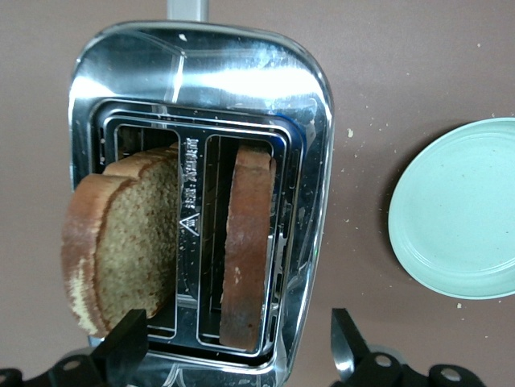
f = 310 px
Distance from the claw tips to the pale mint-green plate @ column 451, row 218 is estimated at 287 millimeters.
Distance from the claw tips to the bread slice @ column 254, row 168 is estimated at 77 millimeters.
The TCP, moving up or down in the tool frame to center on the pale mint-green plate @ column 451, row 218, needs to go 23 millimeters up.
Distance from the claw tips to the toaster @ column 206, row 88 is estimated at 119 millimeters.
